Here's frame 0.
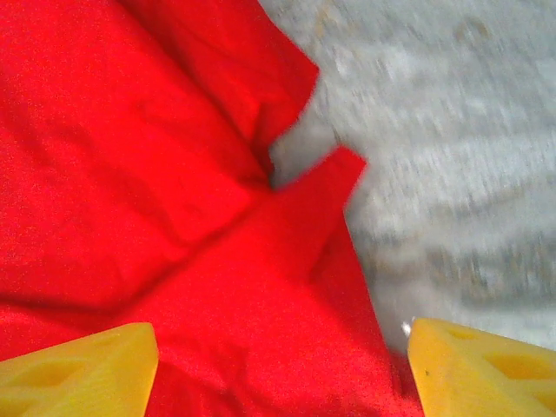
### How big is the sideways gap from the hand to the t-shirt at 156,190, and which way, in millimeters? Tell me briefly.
For the t-shirt at 156,190: 71 mm to the left.

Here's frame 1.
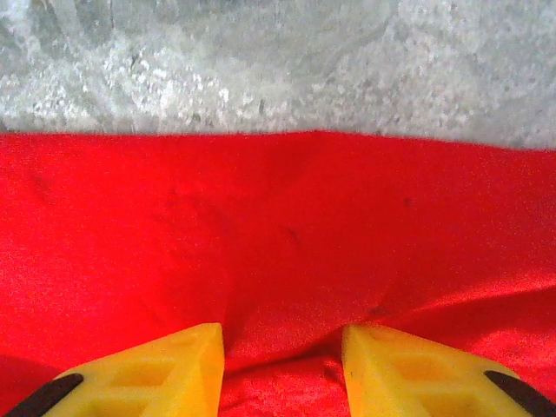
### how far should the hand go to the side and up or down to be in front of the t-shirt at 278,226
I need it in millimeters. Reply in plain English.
1 mm to the left and 27 mm up to line up with the t-shirt at 278,226.

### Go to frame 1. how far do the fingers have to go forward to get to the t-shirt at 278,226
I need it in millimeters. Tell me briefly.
Roughly 14 mm.

